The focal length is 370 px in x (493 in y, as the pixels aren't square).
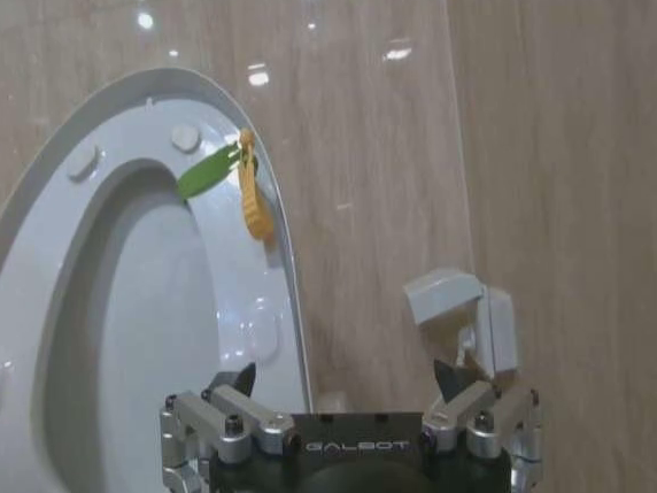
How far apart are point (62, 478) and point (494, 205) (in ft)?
2.092

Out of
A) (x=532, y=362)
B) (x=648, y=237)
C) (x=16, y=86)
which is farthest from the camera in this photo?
(x=16, y=86)

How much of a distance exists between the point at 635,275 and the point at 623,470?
152 millimetres

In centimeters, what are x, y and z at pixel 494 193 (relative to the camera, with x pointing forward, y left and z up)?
(59.2, -26.7, 6.4)

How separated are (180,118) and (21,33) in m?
0.553

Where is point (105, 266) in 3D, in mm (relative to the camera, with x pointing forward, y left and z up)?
(467, 279, -18)

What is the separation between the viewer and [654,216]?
0.293 m

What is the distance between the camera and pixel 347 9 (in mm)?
730

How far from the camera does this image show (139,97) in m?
0.515

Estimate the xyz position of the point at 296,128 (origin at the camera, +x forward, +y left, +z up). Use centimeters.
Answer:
(73.3, 6.0, 17.4)

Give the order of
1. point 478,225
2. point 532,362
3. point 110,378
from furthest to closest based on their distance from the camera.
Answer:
point 478,225
point 532,362
point 110,378

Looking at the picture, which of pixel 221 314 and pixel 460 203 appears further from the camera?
pixel 460 203

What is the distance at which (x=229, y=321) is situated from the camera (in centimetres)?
37.8

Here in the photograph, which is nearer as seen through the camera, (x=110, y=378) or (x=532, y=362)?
(x=110, y=378)

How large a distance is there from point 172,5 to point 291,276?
0.588m

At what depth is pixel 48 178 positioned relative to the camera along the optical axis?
0.479 metres

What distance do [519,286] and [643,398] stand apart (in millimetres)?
219

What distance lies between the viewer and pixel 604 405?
0.371 metres

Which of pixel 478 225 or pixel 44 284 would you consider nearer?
pixel 44 284

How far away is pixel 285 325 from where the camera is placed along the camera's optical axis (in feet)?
1.194

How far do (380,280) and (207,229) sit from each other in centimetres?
38.5

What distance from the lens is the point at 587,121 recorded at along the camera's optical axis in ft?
1.183

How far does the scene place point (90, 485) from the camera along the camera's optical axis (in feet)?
1.369
